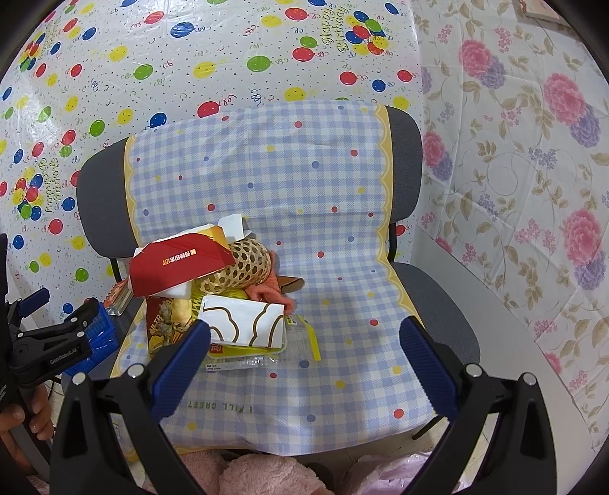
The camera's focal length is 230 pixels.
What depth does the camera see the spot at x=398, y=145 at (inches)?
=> 16.9 inches or so.
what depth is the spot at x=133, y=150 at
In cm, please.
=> Somewhere near 37.1 centimeters.
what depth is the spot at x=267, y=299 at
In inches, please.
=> About 15.0 inches.
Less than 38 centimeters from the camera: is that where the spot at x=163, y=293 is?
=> Yes
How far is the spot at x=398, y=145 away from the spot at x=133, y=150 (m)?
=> Just about 0.576 meters.
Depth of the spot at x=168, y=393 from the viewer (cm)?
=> Somewhere near 6.2 centimeters.
